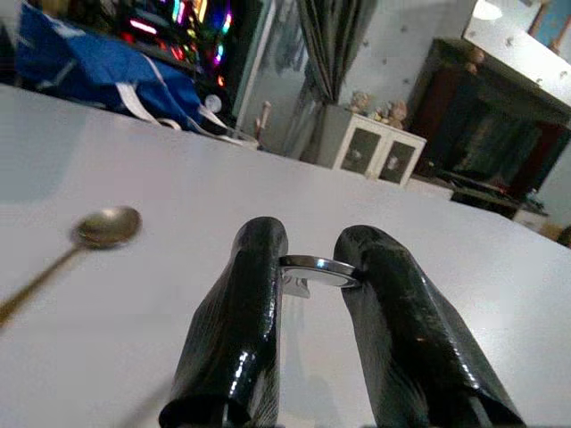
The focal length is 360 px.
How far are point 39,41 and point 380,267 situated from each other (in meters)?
0.87

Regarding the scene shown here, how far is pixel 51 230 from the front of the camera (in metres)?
0.26

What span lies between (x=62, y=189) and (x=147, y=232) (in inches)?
3.82

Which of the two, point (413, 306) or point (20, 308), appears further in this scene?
point (20, 308)

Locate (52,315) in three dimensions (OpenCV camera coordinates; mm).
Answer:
(-126, 55, 191)

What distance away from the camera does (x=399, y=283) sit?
73 mm

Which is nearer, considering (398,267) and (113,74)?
(398,267)

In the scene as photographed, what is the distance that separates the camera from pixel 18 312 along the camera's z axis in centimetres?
18.6

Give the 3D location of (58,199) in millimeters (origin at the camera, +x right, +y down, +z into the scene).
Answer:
(-197, -11, 307)

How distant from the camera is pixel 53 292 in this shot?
0.21 m

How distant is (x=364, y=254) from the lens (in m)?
0.09

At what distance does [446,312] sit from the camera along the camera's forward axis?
6.8 centimetres

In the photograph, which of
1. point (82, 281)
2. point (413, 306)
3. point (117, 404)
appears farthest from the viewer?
point (82, 281)

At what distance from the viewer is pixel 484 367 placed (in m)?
0.06

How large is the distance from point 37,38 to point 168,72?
0.25 meters

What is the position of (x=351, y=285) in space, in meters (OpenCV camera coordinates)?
(0.015, 0.018, 0.089)

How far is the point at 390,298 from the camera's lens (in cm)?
7.0

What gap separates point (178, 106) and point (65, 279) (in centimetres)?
70.2

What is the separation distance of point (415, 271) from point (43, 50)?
871mm

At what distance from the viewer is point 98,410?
0.15 m

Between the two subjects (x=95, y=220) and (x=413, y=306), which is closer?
(x=413, y=306)

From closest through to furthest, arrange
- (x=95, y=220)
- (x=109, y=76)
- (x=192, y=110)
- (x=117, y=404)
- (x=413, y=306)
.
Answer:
(x=413, y=306) → (x=117, y=404) → (x=95, y=220) → (x=109, y=76) → (x=192, y=110)

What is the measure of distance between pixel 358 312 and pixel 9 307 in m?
0.19
